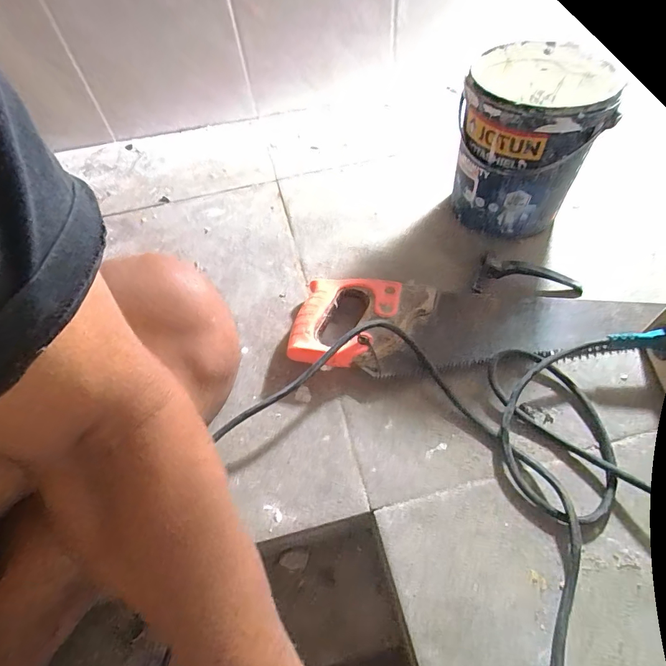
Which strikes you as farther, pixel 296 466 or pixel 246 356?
pixel 246 356

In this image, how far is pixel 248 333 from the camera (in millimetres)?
488

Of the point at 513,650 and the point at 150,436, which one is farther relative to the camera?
the point at 513,650

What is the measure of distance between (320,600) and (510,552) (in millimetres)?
194

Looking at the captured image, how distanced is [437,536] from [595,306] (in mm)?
317

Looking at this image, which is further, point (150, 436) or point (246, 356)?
point (246, 356)

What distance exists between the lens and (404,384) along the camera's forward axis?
435 millimetres

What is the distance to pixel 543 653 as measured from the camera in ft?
0.994

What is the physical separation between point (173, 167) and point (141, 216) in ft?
0.436

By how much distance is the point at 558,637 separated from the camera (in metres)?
0.308

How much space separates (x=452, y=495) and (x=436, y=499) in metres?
0.015

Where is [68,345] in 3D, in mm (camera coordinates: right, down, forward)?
(-115, 5, 183)

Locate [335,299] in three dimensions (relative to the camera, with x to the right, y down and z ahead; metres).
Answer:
(0.003, -0.038, 0.474)

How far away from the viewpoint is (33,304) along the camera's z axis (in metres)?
0.160

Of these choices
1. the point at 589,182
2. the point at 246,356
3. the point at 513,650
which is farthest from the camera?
the point at 589,182

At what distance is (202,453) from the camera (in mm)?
251

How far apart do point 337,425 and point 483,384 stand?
154mm

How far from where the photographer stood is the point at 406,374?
0.438 metres

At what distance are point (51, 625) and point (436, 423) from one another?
13.37 inches

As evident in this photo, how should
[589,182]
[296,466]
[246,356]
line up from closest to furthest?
[296,466] → [246,356] → [589,182]

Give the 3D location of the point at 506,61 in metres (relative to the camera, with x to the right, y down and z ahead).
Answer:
(0.215, -0.337, 0.518)

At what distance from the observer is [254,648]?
0.255m

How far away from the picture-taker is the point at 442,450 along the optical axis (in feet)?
1.297
